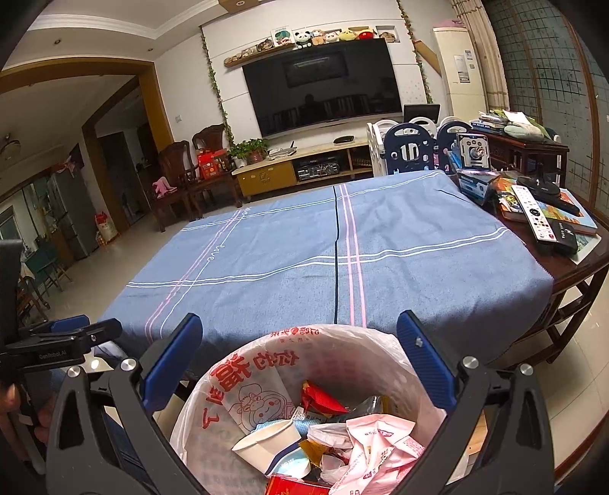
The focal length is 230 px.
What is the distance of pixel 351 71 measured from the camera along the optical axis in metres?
2.045

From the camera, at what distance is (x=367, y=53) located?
6.189 feet

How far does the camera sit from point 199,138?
2613 millimetres

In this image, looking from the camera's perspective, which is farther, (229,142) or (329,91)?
(229,142)

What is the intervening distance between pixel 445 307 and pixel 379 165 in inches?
62.22

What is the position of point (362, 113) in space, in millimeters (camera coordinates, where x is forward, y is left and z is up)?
(2305, -695, 1525)

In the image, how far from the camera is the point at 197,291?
0.405 meters

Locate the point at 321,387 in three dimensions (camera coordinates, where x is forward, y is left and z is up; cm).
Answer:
(28.0, -2.6, -19.2)

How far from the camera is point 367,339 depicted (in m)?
0.225

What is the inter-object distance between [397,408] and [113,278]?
277.2 centimetres

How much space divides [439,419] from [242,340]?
253 mm

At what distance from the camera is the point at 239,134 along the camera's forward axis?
258.4 cm

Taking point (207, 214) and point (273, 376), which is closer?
point (273, 376)

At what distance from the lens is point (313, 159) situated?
91.06 inches

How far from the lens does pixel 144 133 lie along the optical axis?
373.2 cm

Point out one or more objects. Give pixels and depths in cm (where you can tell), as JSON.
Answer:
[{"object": "remote control", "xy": [533, 213]}, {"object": "paper cup", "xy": [266, 446], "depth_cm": 20.9}, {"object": "white plastic bag", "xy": [243, 376], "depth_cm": 25.0}, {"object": "dark side table", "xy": [578, 266]}]

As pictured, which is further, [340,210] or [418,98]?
[418,98]

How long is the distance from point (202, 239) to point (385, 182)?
55.0cm
